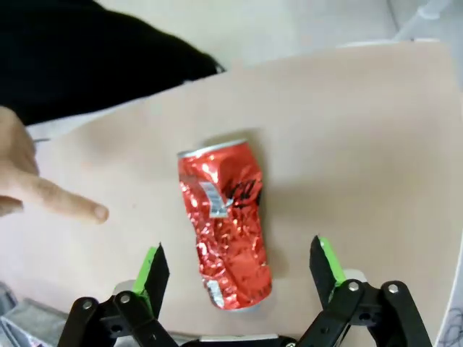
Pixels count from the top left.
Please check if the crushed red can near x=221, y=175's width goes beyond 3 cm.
Yep
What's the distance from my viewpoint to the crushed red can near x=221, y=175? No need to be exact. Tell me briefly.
17 cm or so.
